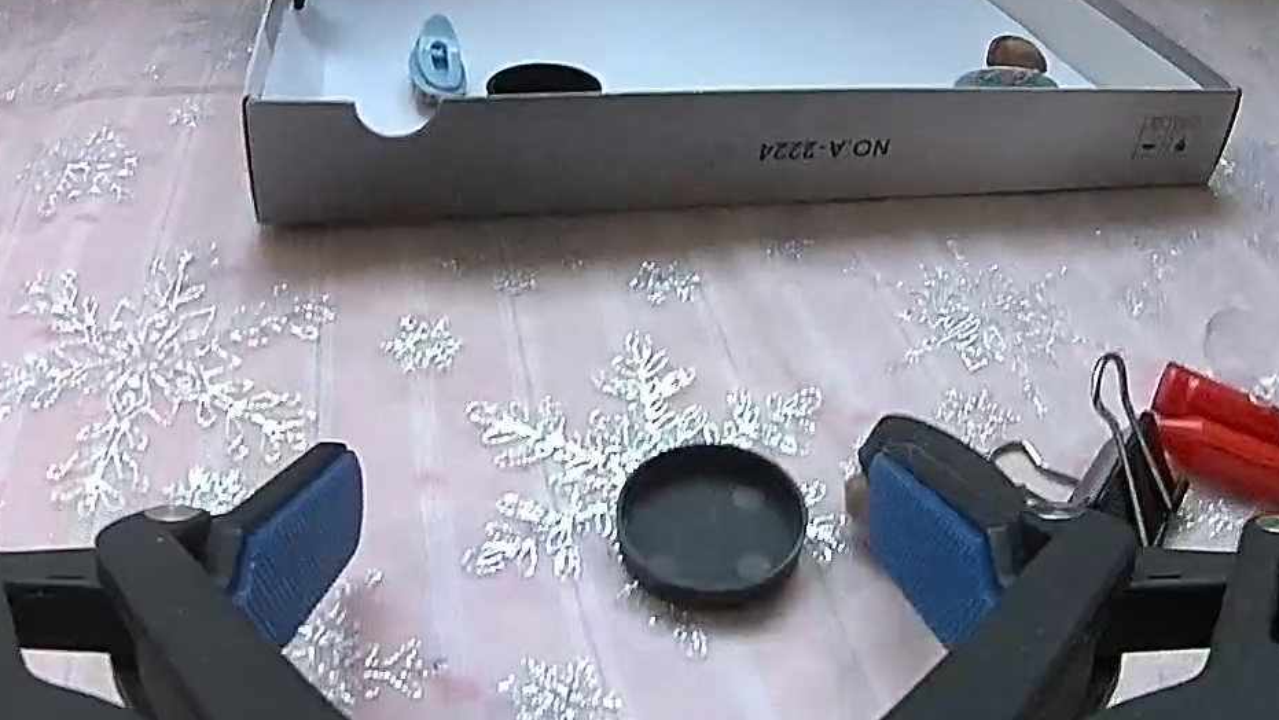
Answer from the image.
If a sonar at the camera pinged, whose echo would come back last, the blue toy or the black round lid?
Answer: The blue toy
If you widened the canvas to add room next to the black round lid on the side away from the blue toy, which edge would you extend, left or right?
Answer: Right
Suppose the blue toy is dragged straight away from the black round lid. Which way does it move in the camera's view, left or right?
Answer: Left
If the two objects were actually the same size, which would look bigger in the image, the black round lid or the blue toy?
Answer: The black round lid
